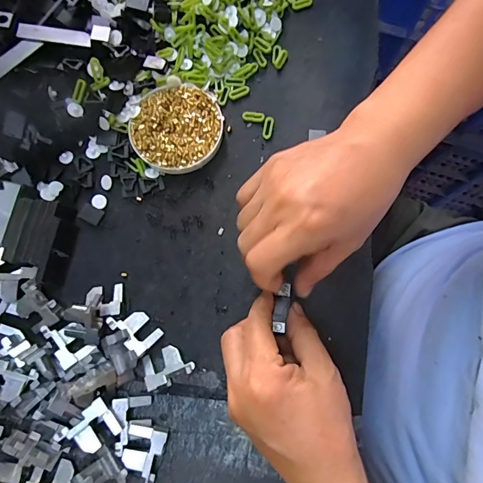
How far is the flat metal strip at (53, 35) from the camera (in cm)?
31.5
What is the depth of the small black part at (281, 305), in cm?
27.1
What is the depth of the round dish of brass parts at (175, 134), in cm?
32.3
